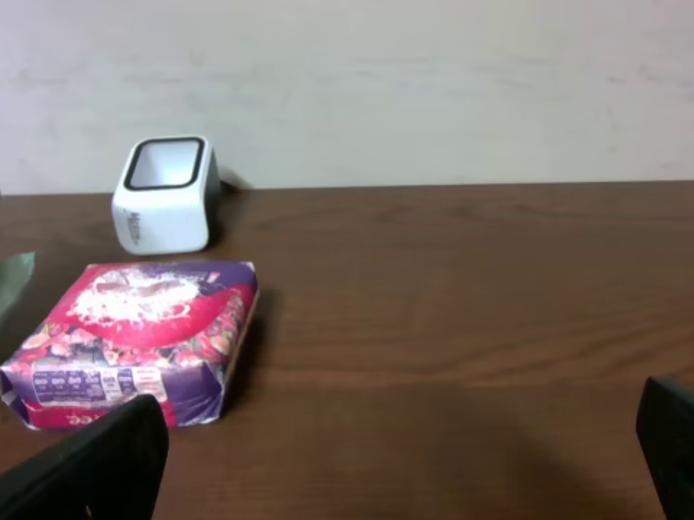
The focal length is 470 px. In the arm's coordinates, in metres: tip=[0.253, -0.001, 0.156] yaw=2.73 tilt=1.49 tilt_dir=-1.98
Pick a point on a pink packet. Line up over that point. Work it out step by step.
Pink packet: pixel (135, 340)
Spot straight below the gripper: below the picture
Error right in the picture ~ -0.155 m
Error up in the picture ~ 0.152 m
Picture right, in the arm's axes = (cos(yaw), sin(yaw)) = (cos(2.73), sin(2.73)) = (-0.916, 0.400)
Picture up, in the arm's axes = (-sin(yaw), cos(yaw)) = (-0.400, -0.916)
Move = error right * picture right + error up * picture up = -0.155 * (-0.916, 0.400) + 0.152 * (-0.400, -0.916) = (0.081, -0.201) m
Target = tip + move = (0.253, -0.001) + (0.081, -0.201) = (0.334, -0.202) m
Distance to move = sqrt(0.081**2 + (-0.201)**2) = 0.217 m
Lined up to begin with (within 0.02 m)? 0.217 >= 0.02, so no
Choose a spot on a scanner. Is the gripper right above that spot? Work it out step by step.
Scanner: pixel (164, 195)
Spot straight below the gripper: below the picture
Error right in the picture ~ -0.222 m
Error up in the picture ~ 0.354 m
Picture right, in the arm's axes = (cos(yaw), sin(yaw)) = (cos(2.73), sin(2.73)) = (-0.916, 0.400)
Picture up, in the arm's axes = (-sin(yaw), cos(yaw)) = (-0.400, -0.916)
Move = error right * picture right + error up * picture up = -0.222 * (-0.916, 0.400) + 0.354 * (-0.400, -0.916) = (0.062, -0.413) m
Target = tip + move = (0.253, -0.001) + (0.062, -0.413) = (0.315, -0.414) m
Distance to move = sqrt(0.062**2 + (-0.413)**2) = 0.418 m
Lined up (within 0.02 m)? 0.418 >= 0.02, so no
